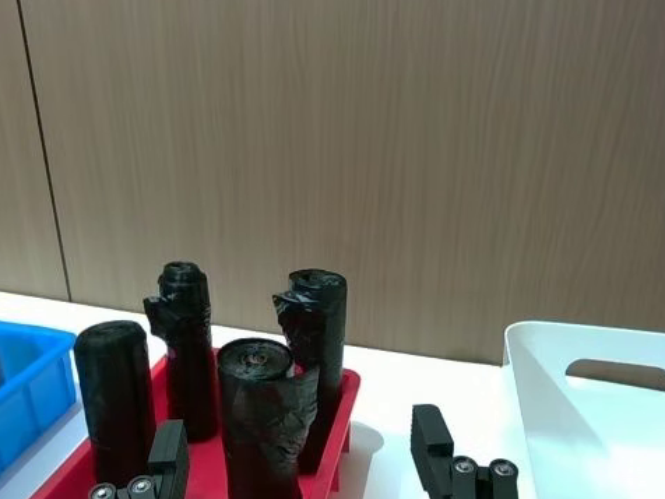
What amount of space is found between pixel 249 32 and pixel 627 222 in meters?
0.410

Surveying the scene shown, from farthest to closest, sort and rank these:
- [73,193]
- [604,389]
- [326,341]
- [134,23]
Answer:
1. [73,193]
2. [134,23]
3. [604,389]
4. [326,341]

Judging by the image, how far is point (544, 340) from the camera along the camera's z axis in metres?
0.463

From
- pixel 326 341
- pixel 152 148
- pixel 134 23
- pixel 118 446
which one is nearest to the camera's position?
pixel 118 446

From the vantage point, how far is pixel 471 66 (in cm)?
52.0

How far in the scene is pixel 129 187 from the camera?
2.147ft

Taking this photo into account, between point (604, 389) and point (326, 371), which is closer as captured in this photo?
point (326, 371)

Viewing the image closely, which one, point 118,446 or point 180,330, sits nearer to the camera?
point 118,446

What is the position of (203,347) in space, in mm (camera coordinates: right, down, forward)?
(-108, 82, 450)

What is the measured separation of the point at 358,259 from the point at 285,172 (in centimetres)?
12.4

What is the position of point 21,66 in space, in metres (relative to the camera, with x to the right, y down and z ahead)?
(-0.372, -0.220, 0.630)

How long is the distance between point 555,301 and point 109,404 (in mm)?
442

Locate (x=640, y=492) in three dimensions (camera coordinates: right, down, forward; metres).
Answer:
(0.240, 0.191, 0.445)

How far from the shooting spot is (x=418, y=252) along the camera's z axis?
59.5cm

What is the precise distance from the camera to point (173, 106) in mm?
604

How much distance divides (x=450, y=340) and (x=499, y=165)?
0.199 metres

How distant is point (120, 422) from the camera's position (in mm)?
337

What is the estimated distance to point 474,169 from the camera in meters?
0.552

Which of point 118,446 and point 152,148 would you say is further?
point 152,148

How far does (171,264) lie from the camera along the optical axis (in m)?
0.445

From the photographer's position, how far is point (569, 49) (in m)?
0.497

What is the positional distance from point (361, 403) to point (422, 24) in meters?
0.367

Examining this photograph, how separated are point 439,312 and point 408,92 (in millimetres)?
236
